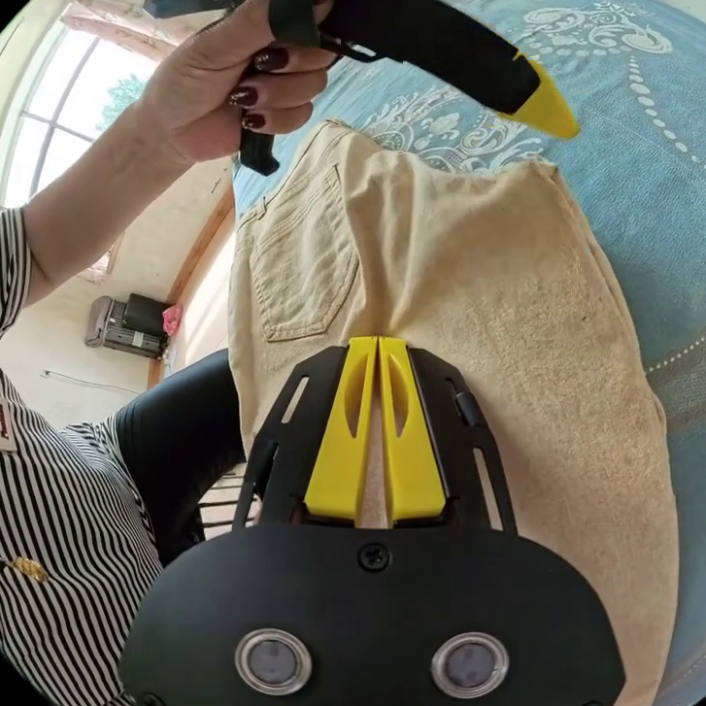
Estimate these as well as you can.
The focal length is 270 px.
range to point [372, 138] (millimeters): 268
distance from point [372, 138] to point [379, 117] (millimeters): 45
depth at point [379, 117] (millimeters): 273
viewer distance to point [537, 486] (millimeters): 97
